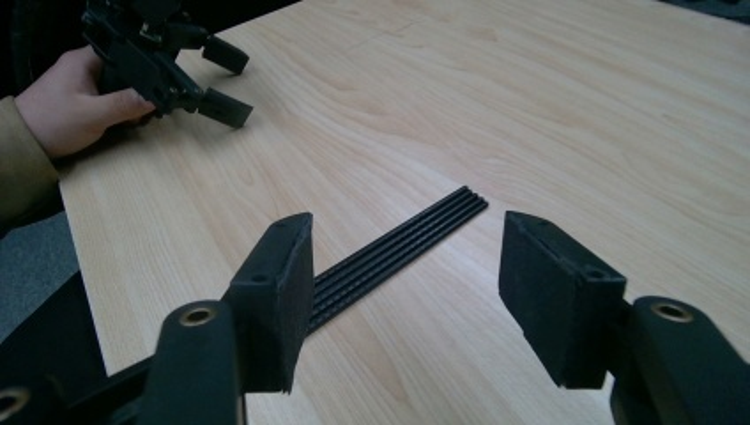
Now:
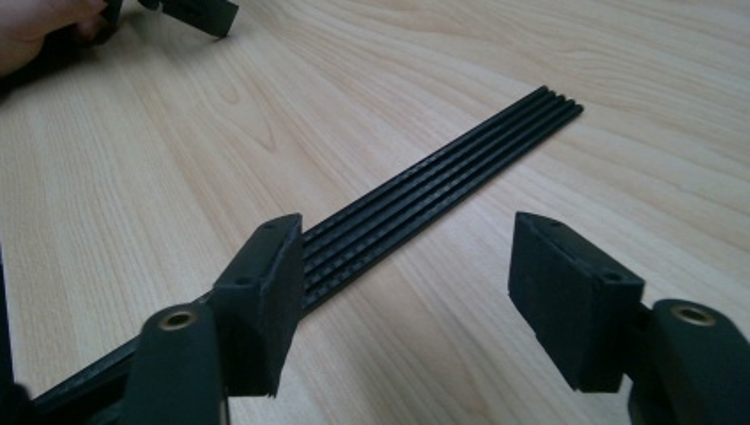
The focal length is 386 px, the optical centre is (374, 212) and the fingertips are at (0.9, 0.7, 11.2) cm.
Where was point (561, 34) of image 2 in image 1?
[483, 144]
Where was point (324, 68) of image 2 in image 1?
[316, 159]
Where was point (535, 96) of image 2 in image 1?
[459, 192]
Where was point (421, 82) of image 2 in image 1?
[384, 176]
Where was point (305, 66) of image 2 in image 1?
[301, 157]
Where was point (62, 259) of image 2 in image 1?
[132, 299]
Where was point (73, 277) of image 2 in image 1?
[141, 312]
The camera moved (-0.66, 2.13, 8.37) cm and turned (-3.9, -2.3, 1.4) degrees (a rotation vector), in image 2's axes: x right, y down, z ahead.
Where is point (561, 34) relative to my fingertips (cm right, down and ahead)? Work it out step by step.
In image 1: (483, 144)
Lens distortion: small
Without the rotation = (483, 144) rotated by (3.9, 2.3, -1.4) degrees = (500, 113)
Disparity in y = 113 − 34 = 79 px
Pixels from centre = 113 − 212 = -99 px
Depth = (focal length × move down − pixels from centre × move ahead) ÷ disparity = (386 × 2.13 − (-99) × 8.37) ÷ 79 = (822.18 − (-828.63)) ÷ 79 = 1650.81 ÷ 79 = 20.9 cm
Right of the camera = (x − centre x) × depth ÷ focal length = (561 − 374) × 20.9 ÷ 386 = 10.1 cm
Down from the camera = (y − centre y) × depth ÷ focal length = (34 − 212) × 20.9 ÷ 386 = -9.6 cm
Offset = (right, down, depth) − fingertips = (10.1, -9.6, 20.9) − (0.9, 0.7, 11.2) = (9.2, -10.3, 9.7) cm
Between the fingers? no
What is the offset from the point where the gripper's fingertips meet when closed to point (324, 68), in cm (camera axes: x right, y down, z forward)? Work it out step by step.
In image 1: (316, 159)
Lens distortion: small
Without the rotation = (316, 159) rotated by (3.9, 2.3, -1.4) degrees = (330, 134)
Disparity in y = 134 − 68 = 66 px
Pixels from centre = 134 − 212 = -78 px
Depth = (focal length × move down − pixels from centre × move ahead) ÷ disparity = (386 × 2.13 − (-78) × 8.37) ÷ 66 = (822.18 − (-652.86)) ÷ 66 = 1475.04 ÷ 66 = 22.3 cm
Right of the camera = (x − centre x) × depth ÷ focal length = (324 − 374) × 22.3 ÷ 386 = -2.9 cm
Down from the camera = (y − centre y) × depth ÷ focal length = (68 − 212) × 22.3 ÷ 386 = -8.3 cm
Offset = (right, down, depth) − fingertips = (-2.9, -8.3, 22.3) − (0.9, 0.7, 11.2) = (-3.8, -9.0, 11.1) cm
Between the fingers? no
